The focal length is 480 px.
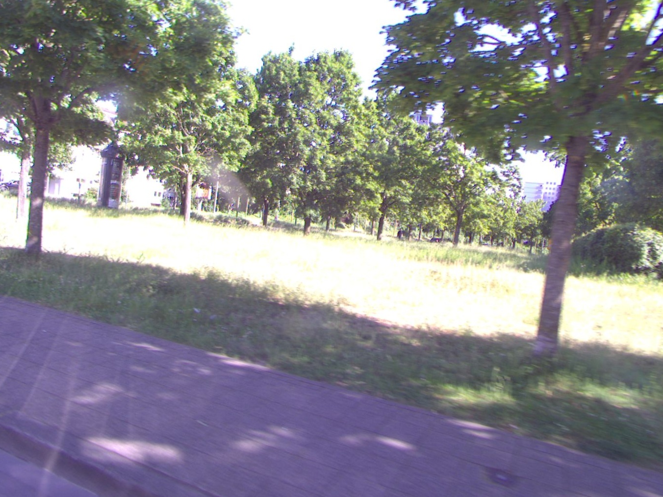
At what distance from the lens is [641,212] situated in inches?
1081

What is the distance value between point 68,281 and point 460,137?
540 centimetres

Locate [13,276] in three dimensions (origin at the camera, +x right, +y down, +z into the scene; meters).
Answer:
(-4.58, 0.39, 7.00)

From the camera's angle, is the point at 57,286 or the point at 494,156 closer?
the point at 57,286

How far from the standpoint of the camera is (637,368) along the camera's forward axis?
6207 mm

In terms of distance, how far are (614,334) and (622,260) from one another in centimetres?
1210

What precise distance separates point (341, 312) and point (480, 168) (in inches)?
821

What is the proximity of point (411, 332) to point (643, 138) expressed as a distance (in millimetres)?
3568

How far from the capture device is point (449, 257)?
21941 millimetres

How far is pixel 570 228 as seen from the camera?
207 inches

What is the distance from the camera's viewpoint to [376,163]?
31.7 metres

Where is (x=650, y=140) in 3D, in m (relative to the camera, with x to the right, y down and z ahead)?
(2.84, -0.92, 4.28)

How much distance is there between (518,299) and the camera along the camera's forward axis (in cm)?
1215

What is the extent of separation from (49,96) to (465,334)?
744cm

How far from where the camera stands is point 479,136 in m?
5.45

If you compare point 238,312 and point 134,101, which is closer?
point 238,312

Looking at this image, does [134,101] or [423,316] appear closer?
[423,316]

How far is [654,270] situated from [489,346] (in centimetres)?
1497

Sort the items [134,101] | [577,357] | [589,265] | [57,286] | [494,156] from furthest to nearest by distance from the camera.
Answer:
[589,265], [134,101], [494,156], [57,286], [577,357]

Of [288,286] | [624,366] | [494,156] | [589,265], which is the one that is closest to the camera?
[624,366]

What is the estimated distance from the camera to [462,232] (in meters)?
34.1

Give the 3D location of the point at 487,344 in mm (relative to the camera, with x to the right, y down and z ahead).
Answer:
(2114, 1255, 6578)

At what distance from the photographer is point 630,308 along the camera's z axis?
1062 centimetres
